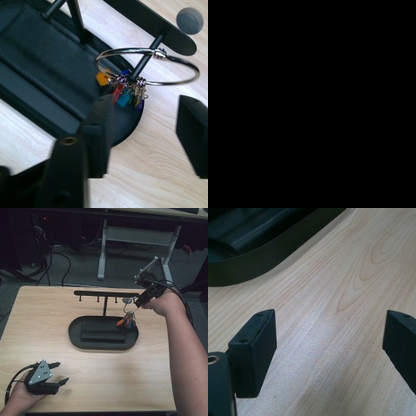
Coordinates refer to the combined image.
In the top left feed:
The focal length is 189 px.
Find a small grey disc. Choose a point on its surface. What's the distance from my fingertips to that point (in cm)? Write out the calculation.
Where the fingertips would meet: at (144, 114), depth: about 11.2 cm
Small grey disc: at (189, 20), depth: about 32.9 cm
Forward = object depth - fingertip depth = 32.9 - 11.2 = 21.7 cm
Right of the fingertips: about 9.6 cm
Down from the fingertips: about -15.3 cm
Straight-line distance = sqrt(forward^2 + right^2 + down^2) = sqrt(21.7^2 + 9.6^2 + (-15.3)^2) = 28.2 cm
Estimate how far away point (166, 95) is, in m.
0.318
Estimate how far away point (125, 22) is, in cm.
31.5
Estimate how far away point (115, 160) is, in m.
0.303
